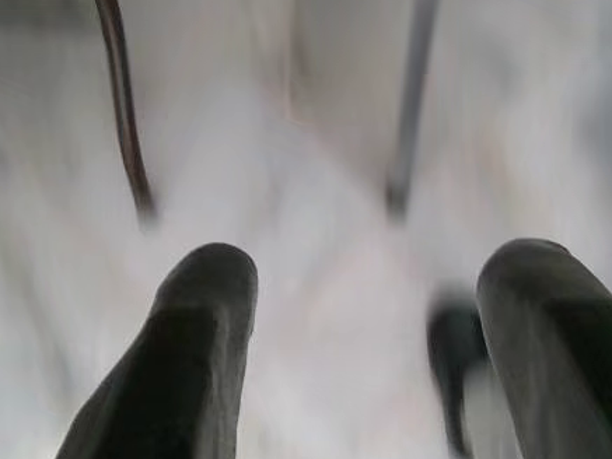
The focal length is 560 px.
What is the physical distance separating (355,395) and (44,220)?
414 millimetres

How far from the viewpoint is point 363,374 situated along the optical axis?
2.050 feet

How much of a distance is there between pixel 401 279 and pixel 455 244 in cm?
7.1

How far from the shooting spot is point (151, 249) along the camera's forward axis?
644 millimetres

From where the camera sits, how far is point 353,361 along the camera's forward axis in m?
0.626

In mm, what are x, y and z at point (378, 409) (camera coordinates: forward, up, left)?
(622, -200, -81)

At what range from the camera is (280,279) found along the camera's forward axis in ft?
2.083

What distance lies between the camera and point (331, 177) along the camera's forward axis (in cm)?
62.7

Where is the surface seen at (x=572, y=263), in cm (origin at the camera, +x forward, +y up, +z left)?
(8.9, -0.5, -4.2)

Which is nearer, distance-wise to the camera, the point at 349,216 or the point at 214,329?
the point at 214,329

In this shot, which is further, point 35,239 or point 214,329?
point 35,239

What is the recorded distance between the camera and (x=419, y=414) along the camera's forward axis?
2.026 feet

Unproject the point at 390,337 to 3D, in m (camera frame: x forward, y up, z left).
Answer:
(0.624, -0.121, -0.094)

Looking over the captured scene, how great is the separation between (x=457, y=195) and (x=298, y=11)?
0.271 meters

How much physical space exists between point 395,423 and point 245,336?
1.884ft

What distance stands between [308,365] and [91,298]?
26.3 centimetres

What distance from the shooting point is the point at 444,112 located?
24.36 inches

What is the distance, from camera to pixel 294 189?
631 mm

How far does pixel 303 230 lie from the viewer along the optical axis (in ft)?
2.071

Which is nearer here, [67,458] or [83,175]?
[67,458]

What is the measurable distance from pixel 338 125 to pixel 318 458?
37.3 centimetres
